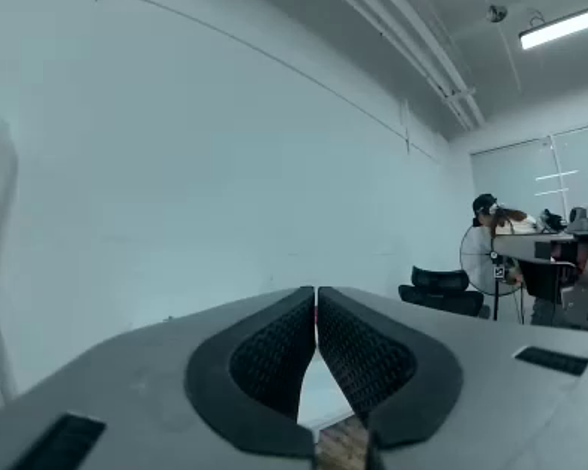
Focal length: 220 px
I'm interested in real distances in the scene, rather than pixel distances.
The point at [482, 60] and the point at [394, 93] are 1.79 metres apart.
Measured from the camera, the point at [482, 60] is 1.86 metres away.
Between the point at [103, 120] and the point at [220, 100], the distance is 0.50 metres.
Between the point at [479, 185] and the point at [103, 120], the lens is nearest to the point at [103, 120].
